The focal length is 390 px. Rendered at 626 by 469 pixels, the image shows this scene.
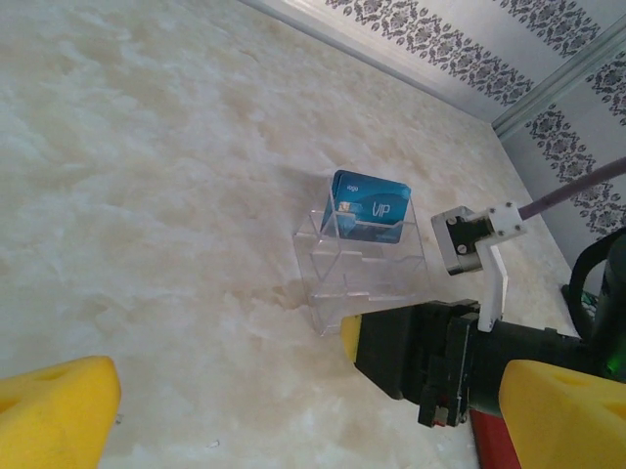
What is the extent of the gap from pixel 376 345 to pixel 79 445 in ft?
0.631

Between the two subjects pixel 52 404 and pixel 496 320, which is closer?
pixel 52 404

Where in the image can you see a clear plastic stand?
(362, 265)

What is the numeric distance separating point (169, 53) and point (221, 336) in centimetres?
29.3

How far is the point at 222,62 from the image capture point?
427 mm

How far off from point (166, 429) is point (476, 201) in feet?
1.776

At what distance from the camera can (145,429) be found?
21.5cm

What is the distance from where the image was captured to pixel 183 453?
21.9cm

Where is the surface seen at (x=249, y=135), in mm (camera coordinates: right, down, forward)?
(-57, -104, 390)

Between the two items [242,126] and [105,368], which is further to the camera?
[242,126]

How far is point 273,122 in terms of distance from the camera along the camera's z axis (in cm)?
42.2

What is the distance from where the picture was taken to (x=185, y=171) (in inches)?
12.68

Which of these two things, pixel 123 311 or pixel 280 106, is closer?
pixel 123 311

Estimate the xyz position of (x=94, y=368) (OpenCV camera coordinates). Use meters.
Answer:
(-0.047, 0.029, 0.085)

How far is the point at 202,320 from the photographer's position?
0.266 m

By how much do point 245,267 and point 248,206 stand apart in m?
0.061

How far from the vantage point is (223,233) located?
312 mm

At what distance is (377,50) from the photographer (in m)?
0.665
